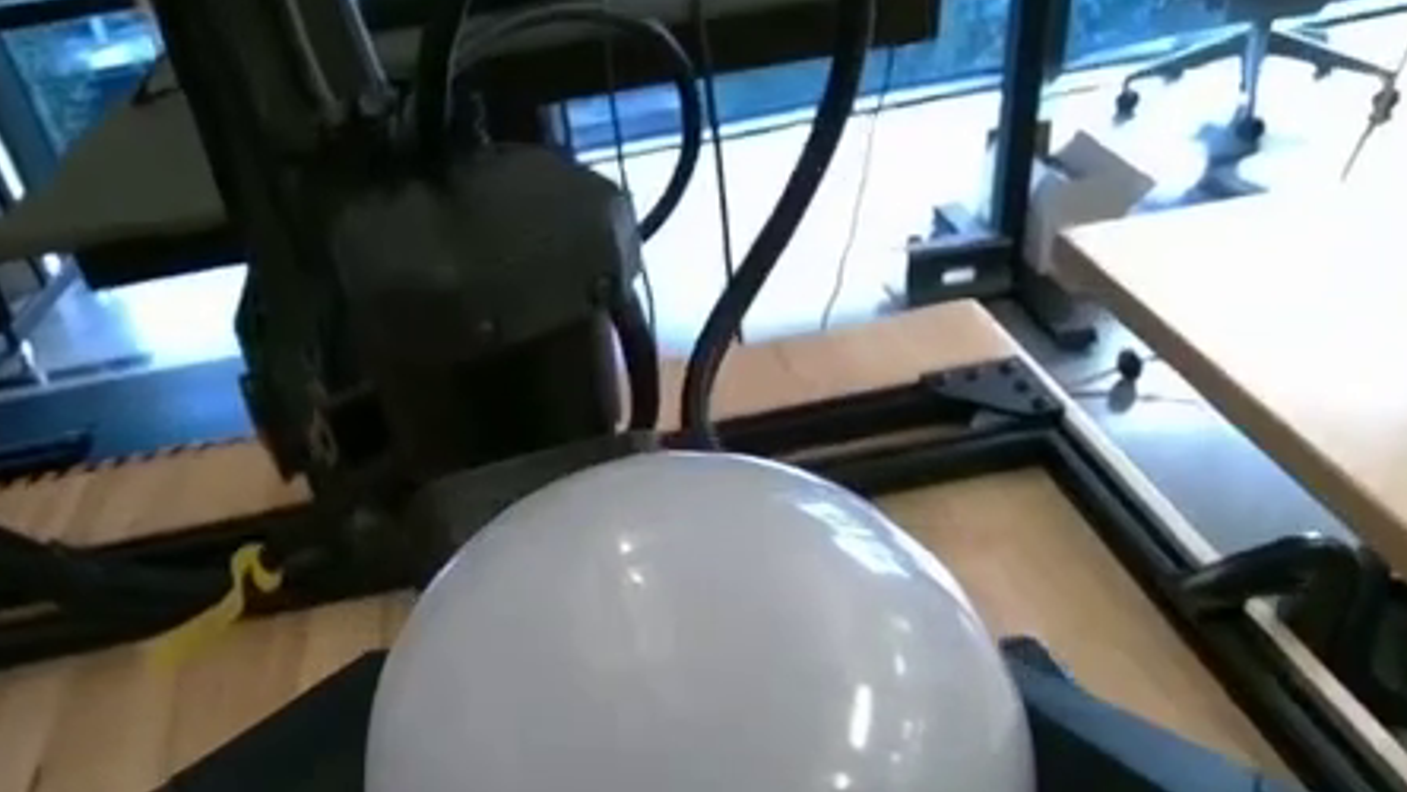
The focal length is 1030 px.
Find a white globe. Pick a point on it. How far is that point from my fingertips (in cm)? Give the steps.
Where the fingertips would meet: at (685, 689), depth ~ 10.9 cm
White globe: at (698, 780), depth ~ 7.3 cm
Forward = object depth - fingertip depth = 7.3 - 10.9 = -3.6 cm
Right of the fingertips ~ -0.3 cm
Down from the fingertips ~ 0.0 cm
Straight-line distance = sqrt(forward**2 + right**2 + down**2) = sqrt((-3.6)**2 + (-0.3)**2 + 0.0**2) = 3.6 cm
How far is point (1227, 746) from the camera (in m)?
0.400
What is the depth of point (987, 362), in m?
0.600
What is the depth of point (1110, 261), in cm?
76.0
